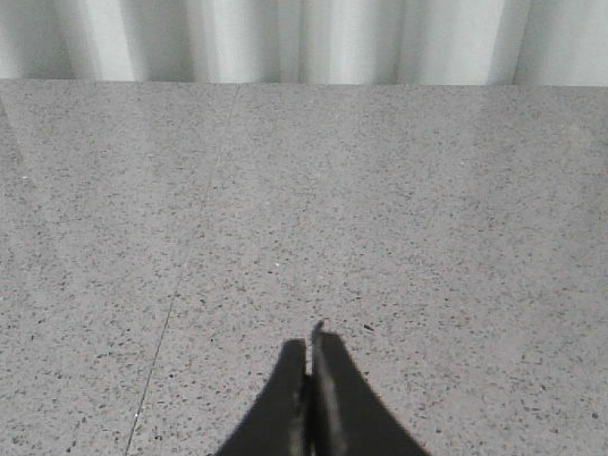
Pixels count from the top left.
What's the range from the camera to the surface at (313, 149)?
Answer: 0.506 metres.
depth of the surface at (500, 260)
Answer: 0.387 metres.
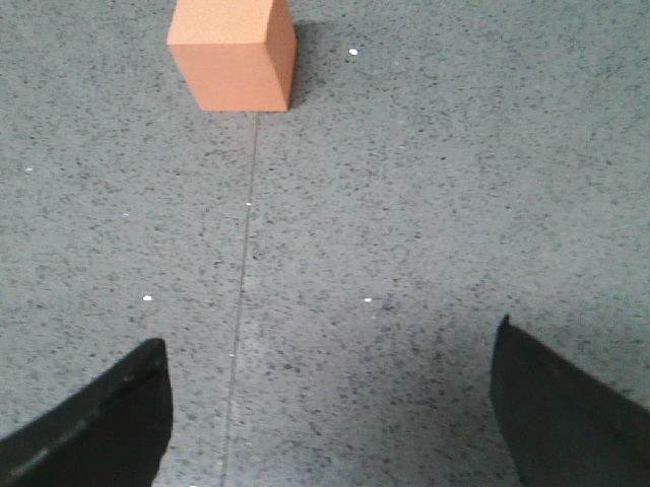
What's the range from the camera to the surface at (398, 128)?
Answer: 0.323 metres.
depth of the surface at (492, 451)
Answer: 0.243 metres.
